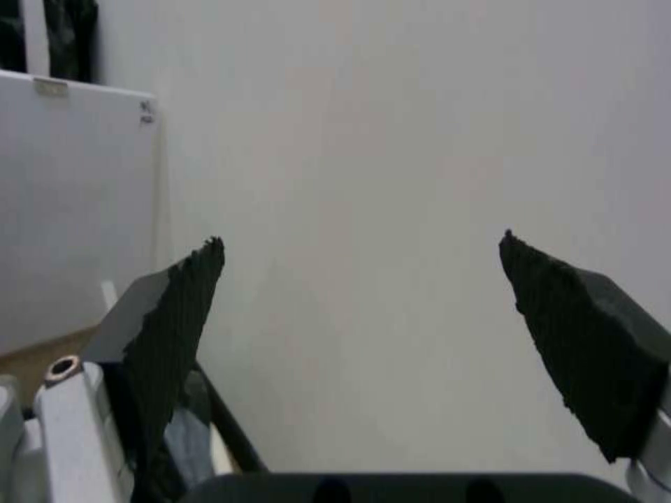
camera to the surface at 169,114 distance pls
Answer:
Looks like 70.6 centimeters.
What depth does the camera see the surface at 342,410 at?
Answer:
Depth: 46.1 centimeters.
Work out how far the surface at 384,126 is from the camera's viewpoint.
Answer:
The surface at 384,126 sits about 36.4 centimeters away.
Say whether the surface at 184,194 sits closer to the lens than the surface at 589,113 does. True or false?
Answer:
False
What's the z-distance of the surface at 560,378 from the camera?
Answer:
10.0 centimeters from the camera.
